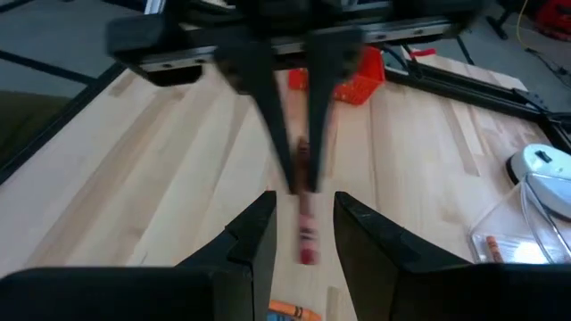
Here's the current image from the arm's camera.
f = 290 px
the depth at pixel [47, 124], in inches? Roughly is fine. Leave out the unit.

13

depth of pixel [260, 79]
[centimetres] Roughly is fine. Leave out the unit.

14

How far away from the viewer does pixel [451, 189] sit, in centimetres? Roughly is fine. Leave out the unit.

39

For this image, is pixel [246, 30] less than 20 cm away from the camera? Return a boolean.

true

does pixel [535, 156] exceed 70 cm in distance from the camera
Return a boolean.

false

